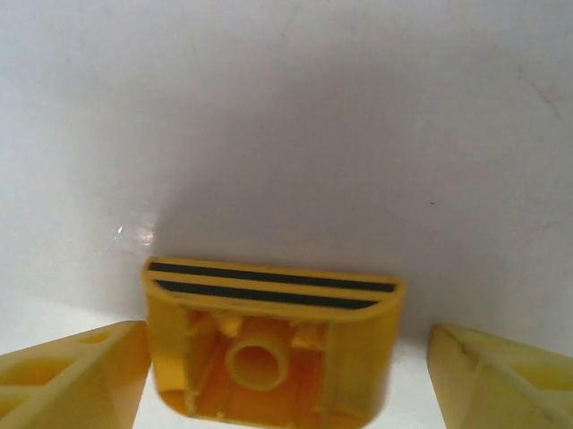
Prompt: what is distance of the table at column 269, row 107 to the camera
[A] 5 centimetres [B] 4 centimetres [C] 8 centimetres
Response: [C] 8 centimetres

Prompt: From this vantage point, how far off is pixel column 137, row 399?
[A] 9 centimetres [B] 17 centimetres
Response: [A] 9 centimetres

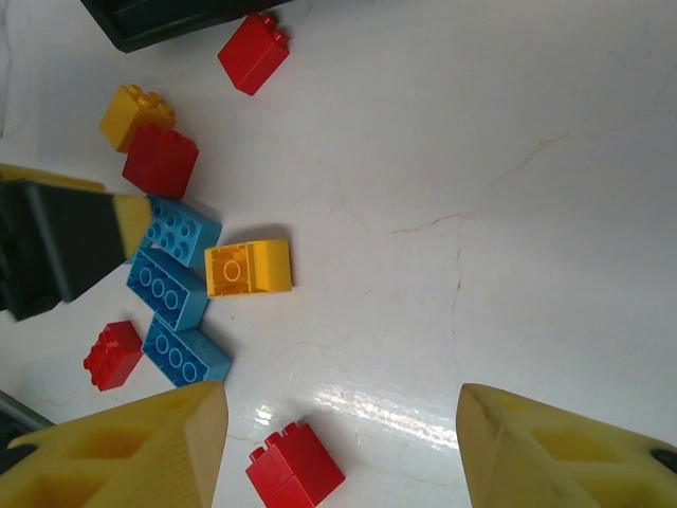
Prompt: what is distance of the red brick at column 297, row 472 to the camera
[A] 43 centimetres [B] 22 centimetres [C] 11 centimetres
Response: [B] 22 centimetres

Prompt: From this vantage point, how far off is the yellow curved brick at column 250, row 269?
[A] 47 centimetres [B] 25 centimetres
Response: [B] 25 centimetres

